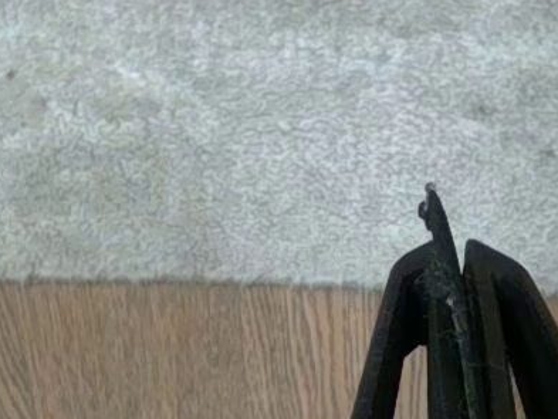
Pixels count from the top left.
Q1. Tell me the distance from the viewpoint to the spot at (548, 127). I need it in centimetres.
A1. 44.4 cm.

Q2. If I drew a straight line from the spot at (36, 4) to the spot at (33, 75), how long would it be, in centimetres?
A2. 3.4 cm.

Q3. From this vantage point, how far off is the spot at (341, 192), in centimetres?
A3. 47.2 cm.

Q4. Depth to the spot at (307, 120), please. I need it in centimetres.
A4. 46.5 cm.

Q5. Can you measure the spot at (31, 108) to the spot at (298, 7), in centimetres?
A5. 14.4 cm.

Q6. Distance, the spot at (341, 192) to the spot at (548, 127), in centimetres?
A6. 10.8 cm.

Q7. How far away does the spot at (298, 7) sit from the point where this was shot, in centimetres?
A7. 45.0 cm.

